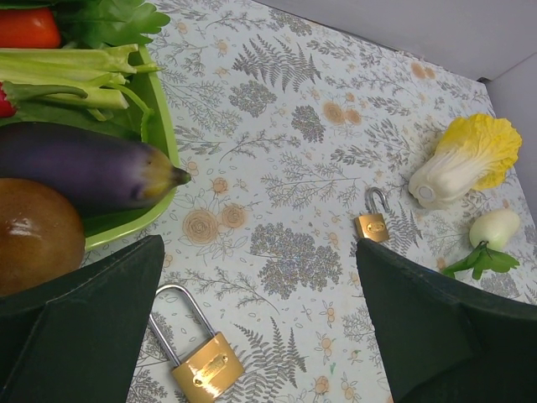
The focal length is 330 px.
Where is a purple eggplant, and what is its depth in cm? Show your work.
Location: (106, 174)
Edges: (82, 211), (99, 134)
Size in the image = √((99 - 82)² + (211 - 134)²) = 79 px
Actual size ≈ 5.7 cm
Depth = focal length × actual size / size in the image = 330 × 5.7 / 79 = 23.8 cm
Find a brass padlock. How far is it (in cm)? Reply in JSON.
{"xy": [370, 224], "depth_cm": 45.0}
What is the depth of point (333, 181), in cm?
46.5
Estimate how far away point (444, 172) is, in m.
0.482
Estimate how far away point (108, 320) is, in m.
0.098
